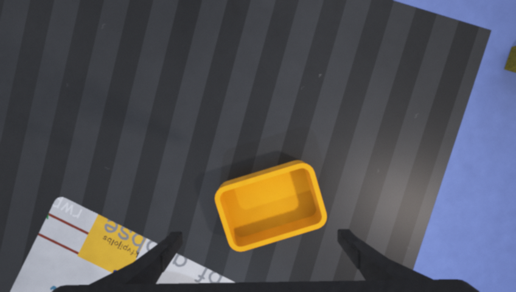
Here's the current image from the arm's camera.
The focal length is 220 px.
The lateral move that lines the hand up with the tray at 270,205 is 14 mm to the right.
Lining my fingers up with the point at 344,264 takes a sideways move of 106 mm to the right.
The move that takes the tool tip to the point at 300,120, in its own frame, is 49 mm to the right, 81 mm up and 127 mm forward.
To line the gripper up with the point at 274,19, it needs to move 18 mm to the right.
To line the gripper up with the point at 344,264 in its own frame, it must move 98 mm down.
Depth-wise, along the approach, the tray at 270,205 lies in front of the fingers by 123 mm.
